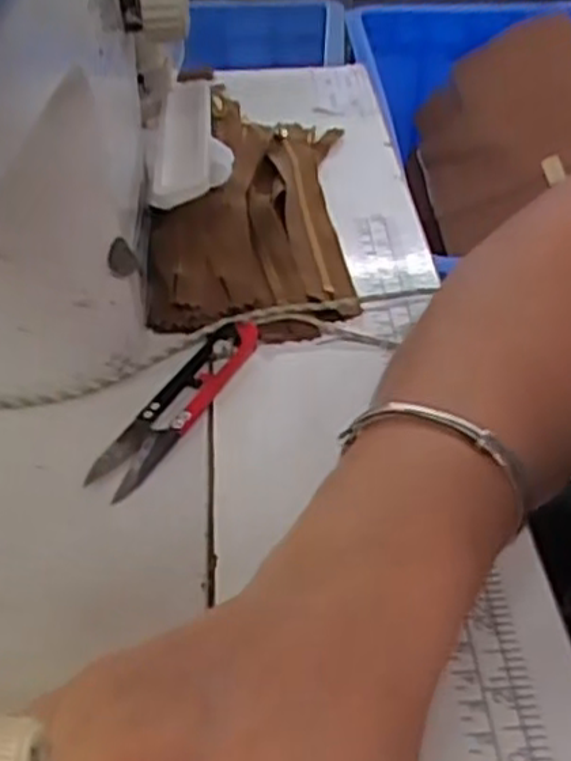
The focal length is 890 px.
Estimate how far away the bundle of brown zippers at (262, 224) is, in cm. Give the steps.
Edges: (212, 86), (212, 322)
Physical size ≈ 12.7 cm
Size in pixels = 322 - 86 = 236 px
Depth = focal length * physical size / size in pixels = 890 * 12.7 / 236 = 47.9 cm
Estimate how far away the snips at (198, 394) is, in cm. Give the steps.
Edges: (258, 331), (111, 500)
Physical size ≈ 9.1 cm
Size in pixels = sqrt((258 - 111)^2 + (500 - 331)^2) = 224 px
Depth = focal length * physical size / size in pixels = 890 * 9.1 / 224 = 36.2 cm
